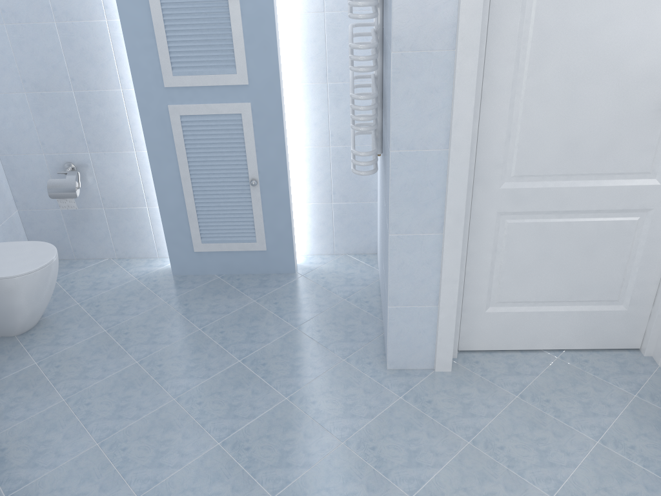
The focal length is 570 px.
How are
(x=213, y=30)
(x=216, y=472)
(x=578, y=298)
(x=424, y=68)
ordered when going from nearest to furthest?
(x=424, y=68)
(x=216, y=472)
(x=578, y=298)
(x=213, y=30)

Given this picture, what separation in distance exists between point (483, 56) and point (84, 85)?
2047mm

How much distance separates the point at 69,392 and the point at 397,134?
175cm

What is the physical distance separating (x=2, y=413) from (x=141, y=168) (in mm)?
1399

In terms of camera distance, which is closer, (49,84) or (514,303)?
(514,303)

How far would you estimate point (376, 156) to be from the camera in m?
2.28

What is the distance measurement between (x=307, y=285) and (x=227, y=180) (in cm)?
70

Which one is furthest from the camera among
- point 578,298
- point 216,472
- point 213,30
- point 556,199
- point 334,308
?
point 334,308

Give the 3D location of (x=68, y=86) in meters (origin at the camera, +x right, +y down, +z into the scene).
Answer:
(-1.34, -0.83, 2.93)

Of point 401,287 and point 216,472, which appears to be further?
point 401,287

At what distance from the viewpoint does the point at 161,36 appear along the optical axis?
8.51 feet

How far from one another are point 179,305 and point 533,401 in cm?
177

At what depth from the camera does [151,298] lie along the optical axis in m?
3.05

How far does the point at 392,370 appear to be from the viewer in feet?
8.17

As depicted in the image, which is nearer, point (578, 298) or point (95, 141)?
point (578, 298)

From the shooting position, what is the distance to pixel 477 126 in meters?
2.02

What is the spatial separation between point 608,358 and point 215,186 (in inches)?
80.1

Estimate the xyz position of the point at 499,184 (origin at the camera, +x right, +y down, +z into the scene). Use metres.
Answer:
(0.64, -0.24, 2.17)

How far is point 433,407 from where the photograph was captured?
230cm

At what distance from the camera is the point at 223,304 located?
2975 mm

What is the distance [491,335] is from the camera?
253cm

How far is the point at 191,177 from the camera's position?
9.63 ft

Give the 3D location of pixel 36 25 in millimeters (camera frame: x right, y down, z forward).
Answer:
(-1430, -1082, 2785)
